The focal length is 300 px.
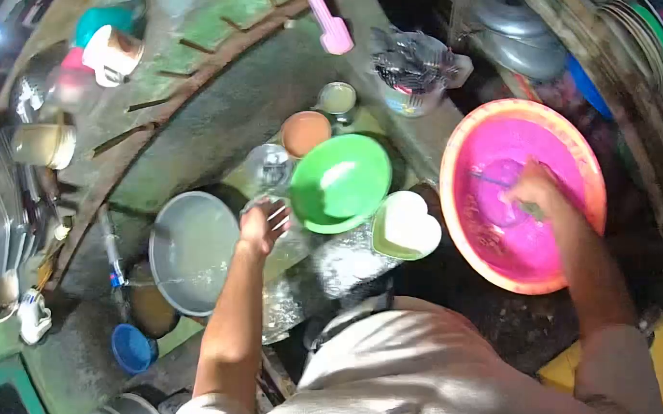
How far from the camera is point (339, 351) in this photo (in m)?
0.32

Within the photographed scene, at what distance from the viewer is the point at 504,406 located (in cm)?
15.3

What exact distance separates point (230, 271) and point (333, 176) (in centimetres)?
46.7

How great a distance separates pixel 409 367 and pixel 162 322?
43.16 inches

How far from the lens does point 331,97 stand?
82.1 cm

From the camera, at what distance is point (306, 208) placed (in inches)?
33.64

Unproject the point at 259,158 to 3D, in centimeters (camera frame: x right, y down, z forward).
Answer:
(-23.7, -16.5, 96.2)

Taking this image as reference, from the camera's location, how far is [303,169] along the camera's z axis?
86.8 cm

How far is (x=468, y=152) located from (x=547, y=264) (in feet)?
0.93

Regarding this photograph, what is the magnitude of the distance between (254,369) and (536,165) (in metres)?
0.60

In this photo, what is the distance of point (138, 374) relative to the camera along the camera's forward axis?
84.4 centimetres

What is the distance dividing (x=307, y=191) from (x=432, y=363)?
2.185 feet

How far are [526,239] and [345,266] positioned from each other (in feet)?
1.37

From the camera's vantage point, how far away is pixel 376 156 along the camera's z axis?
85.7cm

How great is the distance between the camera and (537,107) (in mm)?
404

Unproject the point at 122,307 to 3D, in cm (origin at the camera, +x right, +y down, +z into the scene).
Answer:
(-95.7, 40.8, 104.1)

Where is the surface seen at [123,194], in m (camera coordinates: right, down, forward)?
(-0.604, -0.059, 0.711)

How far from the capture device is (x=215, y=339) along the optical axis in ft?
1.22
